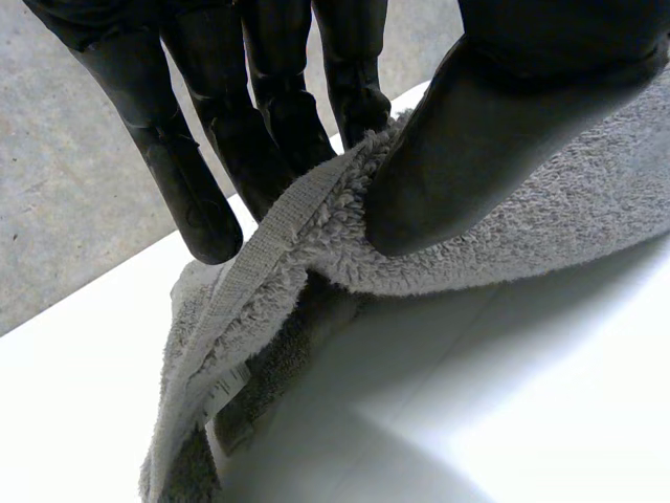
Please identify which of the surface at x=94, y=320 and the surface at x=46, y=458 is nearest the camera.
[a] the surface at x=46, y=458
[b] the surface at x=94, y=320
a
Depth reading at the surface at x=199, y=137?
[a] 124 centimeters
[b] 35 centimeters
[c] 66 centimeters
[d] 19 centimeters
c
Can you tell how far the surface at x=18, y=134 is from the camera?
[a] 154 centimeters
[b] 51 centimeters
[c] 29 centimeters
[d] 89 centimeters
b
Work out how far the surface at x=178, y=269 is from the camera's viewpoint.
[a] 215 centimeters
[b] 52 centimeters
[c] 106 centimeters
b
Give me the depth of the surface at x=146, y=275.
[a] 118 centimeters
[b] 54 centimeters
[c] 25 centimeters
b
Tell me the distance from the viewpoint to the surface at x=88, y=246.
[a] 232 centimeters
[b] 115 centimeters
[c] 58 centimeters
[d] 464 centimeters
c
